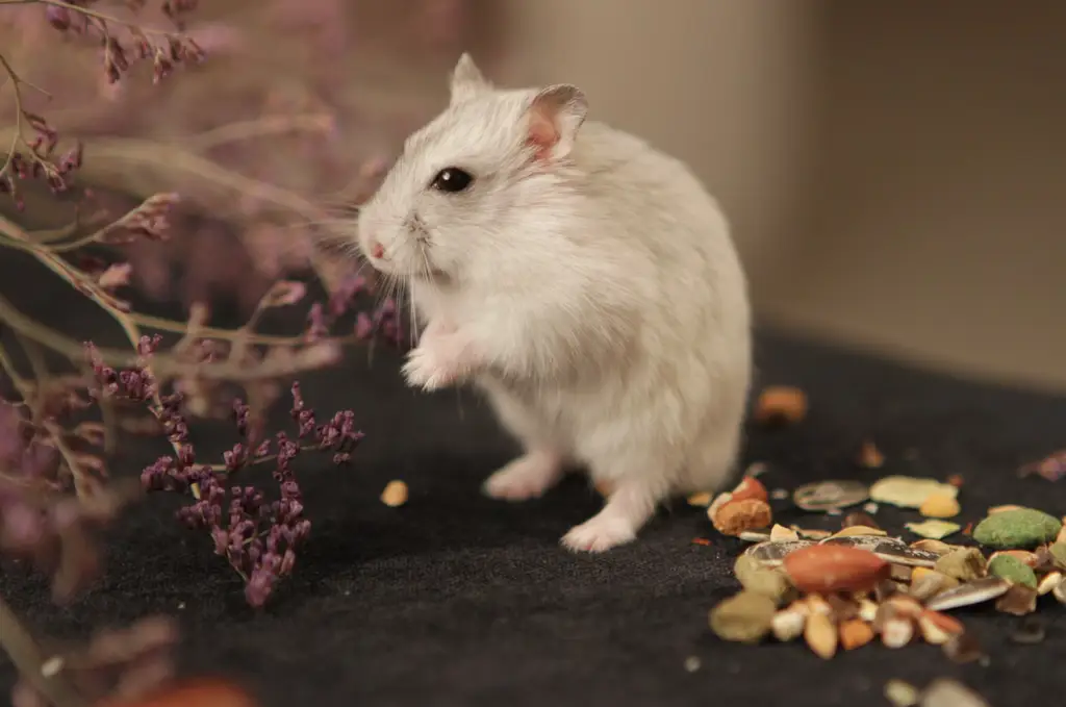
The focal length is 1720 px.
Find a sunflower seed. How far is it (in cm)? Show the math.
Pixel: (969, 594)
Endpoints: (925, 605), (1010, 582)
Span in pixels = sqrt((1010 - 925)^2 + (605 - 582)^2) = 88 px
Real span: about 1.2 cm
Distance = focal length * real span / span in pixels = 1720 * 1.2 / 88 = 23.5 cm
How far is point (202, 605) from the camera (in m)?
0.238
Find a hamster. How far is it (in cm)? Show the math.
Pixel: (572, 297)
Endpoints: (452, 75), (695, 488)
Span in pixels = sqrt((695 - 452)^2 + (488 - 75)^2) = 479 px
Real span: about 7.3 cm
Distance = focal length * real span / span in pixels = 1720 * 7.3 / 479 = 26.2 cm
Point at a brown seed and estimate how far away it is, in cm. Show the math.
Pixel: (835, 569)
Endpoints: (785, 567), (890, 571)
Span in pixels = sqrt((890 - 785)^2 + (571 - 567)^2) = 105 px
Real span: about 1.4 cm
Distance = focal length * real span / span in pixels = 1720 * 1.4 / 105 = 22.9 cm
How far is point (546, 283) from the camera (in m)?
0.251
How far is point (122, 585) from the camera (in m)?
0.243
